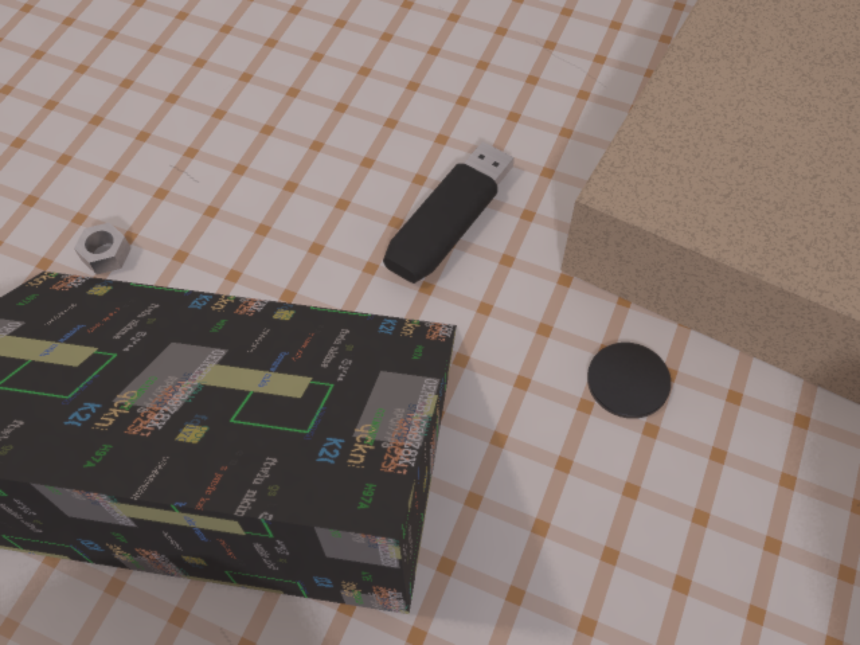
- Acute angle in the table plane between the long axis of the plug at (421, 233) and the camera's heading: 36 deg
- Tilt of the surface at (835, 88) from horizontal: 0 deg
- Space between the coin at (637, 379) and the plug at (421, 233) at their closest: 5.2 cm
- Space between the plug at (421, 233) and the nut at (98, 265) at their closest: 7.7 cm
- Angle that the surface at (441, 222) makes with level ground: 0 deg
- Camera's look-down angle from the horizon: 60 deg
